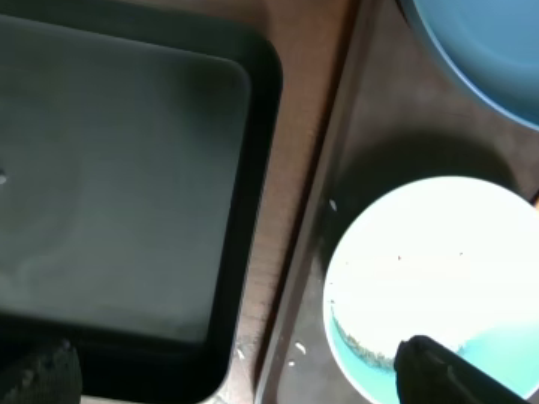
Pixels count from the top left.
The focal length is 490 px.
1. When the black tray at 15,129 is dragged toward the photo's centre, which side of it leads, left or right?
right
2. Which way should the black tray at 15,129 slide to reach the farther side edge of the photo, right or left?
right
